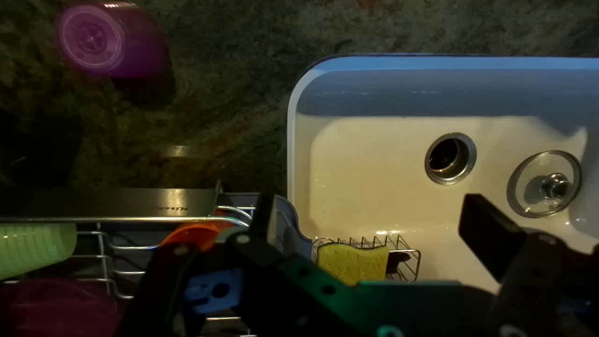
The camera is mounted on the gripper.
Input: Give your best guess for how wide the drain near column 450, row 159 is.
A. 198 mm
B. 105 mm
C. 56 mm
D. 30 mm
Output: B. 105 mm
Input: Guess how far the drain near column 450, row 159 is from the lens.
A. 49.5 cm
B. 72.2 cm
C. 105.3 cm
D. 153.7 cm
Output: B. 72.2 cm
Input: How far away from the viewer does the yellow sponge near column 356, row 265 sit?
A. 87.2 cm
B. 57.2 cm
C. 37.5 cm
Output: B. 57.2 cm
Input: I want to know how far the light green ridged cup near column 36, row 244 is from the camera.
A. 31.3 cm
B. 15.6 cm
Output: A. 31.3 cm
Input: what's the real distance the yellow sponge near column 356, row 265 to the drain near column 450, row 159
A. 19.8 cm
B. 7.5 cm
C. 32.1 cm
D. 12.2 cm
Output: C. 32.1 cm
